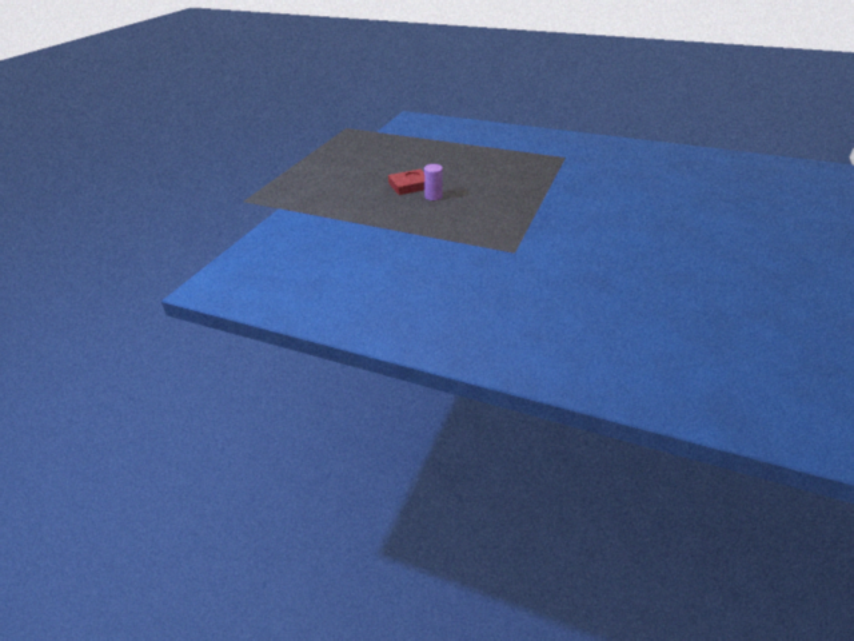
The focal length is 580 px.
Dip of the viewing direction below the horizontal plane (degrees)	38
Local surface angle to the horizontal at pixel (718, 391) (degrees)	0
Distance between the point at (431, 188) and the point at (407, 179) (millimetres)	72
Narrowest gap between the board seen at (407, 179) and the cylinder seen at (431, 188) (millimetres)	17
